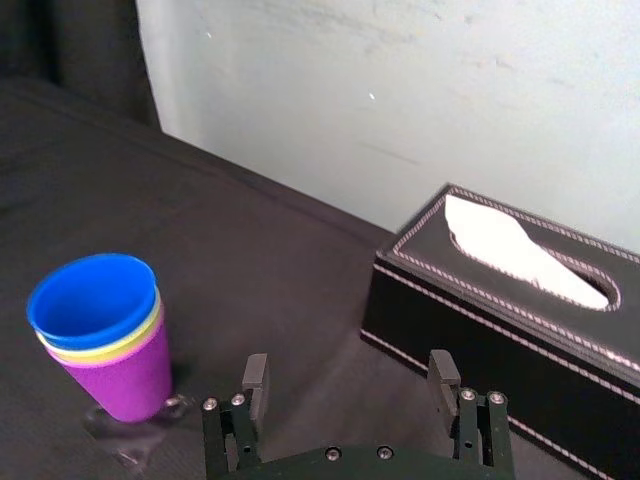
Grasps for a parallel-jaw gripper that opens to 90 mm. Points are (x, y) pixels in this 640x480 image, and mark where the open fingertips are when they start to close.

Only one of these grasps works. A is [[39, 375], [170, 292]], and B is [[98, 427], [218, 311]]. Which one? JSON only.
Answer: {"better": "A", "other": "misses"}

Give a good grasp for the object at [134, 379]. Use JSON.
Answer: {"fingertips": [[26, 360], [177, 293]]}

